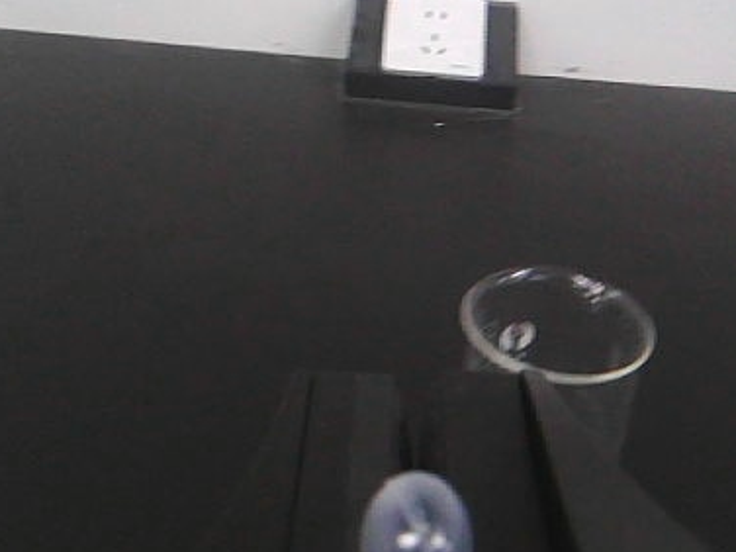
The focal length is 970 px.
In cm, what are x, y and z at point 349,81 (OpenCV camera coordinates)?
(-1.6, -16.2, 79.2)

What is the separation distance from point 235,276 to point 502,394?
0.461 meters

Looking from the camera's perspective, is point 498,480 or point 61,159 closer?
point 498,480

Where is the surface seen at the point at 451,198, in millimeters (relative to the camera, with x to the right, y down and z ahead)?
(57, -53, 660)

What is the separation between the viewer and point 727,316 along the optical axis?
56.2 centimetres

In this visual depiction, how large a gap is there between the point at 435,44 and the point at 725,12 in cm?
25.6

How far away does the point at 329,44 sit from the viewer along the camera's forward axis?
2.820 feet

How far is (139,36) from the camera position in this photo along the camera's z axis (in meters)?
0.871

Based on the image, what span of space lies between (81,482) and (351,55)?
47.0 cm

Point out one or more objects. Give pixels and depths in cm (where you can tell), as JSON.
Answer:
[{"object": "beaker", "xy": [556, 337]}, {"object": "small translucent bluish bulb", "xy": [415, 551], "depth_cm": 8.7}]

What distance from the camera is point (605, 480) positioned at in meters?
0.095

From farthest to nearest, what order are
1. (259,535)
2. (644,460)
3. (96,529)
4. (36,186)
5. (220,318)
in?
(36,186)
(220,318)
(644,460)
(96,529)
(259,535)

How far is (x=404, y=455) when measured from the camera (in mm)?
104

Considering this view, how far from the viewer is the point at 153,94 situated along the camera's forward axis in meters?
0.778

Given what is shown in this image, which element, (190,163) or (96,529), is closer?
(96,529)

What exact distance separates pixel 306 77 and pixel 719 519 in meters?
0.526

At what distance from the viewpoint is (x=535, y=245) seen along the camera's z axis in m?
0.615

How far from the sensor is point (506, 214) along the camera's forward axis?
64.6cm
